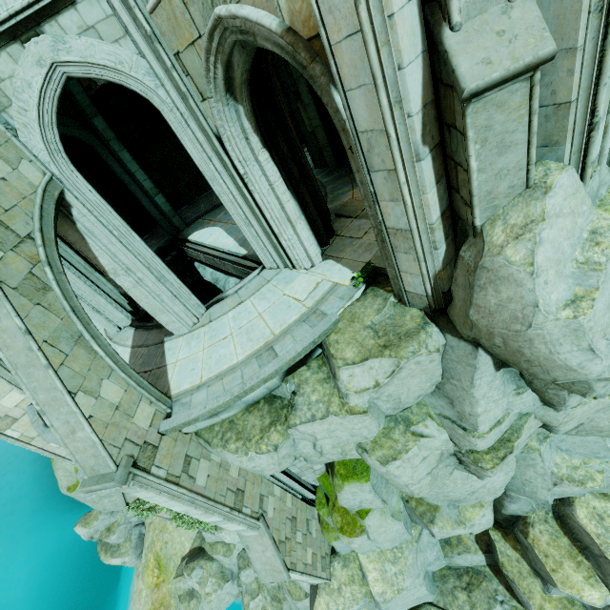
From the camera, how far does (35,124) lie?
5598 millimetres

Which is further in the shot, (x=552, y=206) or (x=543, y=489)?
(x=543, y=489)

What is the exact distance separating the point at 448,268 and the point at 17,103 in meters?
8.03

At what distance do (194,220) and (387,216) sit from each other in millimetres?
13298

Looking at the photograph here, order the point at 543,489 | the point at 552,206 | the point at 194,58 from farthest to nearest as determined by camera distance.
the point at 543,489 → the point at 194,58 → the point at 552,206

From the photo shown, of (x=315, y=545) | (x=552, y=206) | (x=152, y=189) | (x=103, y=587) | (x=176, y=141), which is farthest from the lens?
(x=103, y=587)

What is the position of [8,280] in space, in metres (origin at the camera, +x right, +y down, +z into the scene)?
(-4.62, -0.38, 4.74)

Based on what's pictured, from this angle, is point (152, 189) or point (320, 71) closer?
point (320, 71)

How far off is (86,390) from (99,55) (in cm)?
593

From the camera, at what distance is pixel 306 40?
360cm

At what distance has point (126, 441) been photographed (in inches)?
224

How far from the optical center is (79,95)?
11133mm

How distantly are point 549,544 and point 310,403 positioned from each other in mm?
8286

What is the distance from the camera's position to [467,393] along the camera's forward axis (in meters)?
5.50

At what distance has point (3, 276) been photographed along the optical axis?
15.4 feet

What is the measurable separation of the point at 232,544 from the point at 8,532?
28801mm

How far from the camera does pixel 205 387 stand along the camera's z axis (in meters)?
6.81

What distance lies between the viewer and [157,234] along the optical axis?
54.7 ft

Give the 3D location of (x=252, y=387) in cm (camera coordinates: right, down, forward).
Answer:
(-107, 166, 615)

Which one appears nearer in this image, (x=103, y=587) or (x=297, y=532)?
(x=297, y=532)

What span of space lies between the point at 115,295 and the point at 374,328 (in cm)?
896

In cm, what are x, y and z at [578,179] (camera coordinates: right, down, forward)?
(322, -148, 360)

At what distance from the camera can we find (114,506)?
63.0 ft
